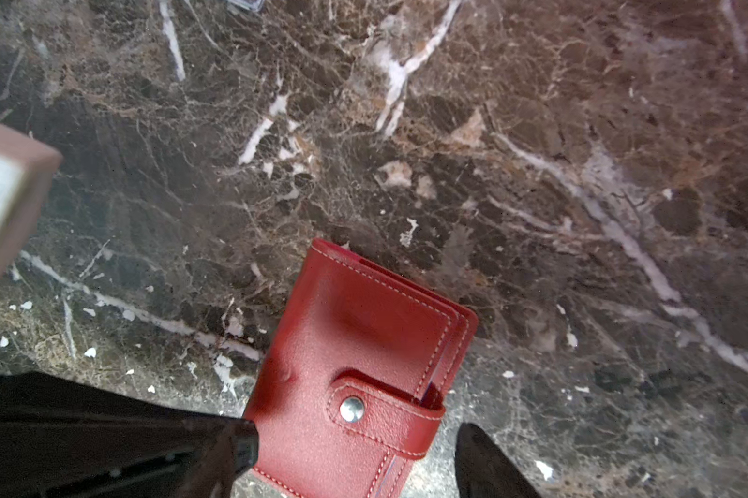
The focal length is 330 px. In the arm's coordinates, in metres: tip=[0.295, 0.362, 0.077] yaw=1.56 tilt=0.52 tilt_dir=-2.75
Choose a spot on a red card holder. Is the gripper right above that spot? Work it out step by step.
Red card holder: at (373, 339)
Going straight down, the gripper lands at: (366, 385)
Gap right in the image ≈ 0.003 m
Gap up in the image ≈ 0.017 m
Image right, in the arm's axes = (cos(yaw), sin(yaw)) = (cos(1.56), sin(1.56)) = (0.011, 1.000)
Image up, in the arm's axes = (-sin(yaw), cos(yaw)) = (-1.000, 0.011)
Move = gap right × image right + gap up × image up = 0.003 × (0.011, 1.000) + 0.017 × (-1.000, 0.011) = (-0.017, 0.003) m
Target = tip + move = (0.295, 0.362) + (-0.017, 0.003) = (0.278, 0.365) m
Distance to move = √((-0.017)² + 0.003²) = 0.017 m
Lined up (within 0.02 m)? 0.017 < 0.02, so yes
